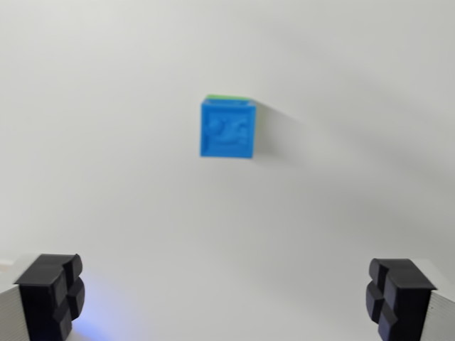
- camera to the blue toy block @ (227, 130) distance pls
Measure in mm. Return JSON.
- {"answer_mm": 358}
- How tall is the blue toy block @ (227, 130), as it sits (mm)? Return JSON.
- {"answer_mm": 104}
